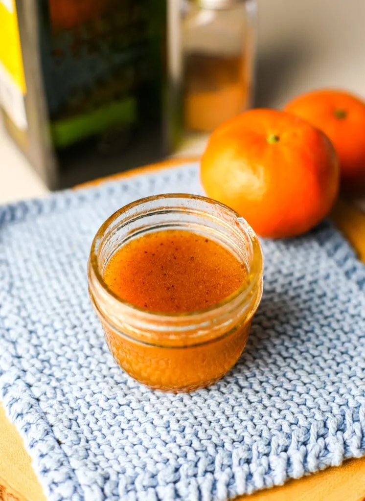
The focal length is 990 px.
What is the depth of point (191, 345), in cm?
38.3
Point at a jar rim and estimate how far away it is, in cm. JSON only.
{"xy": [191, 314], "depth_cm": 37.1}
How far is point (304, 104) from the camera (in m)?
0.51
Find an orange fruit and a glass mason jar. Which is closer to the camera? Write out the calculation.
Orange fruit: at (272, 171), depth: about 45.0 cm
Glass mason jar: at (183, 332), depth: about 37.7 cm
Compare the depths: 37.7 < 45.0
Closer: glass mason jar
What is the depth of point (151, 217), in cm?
42.7
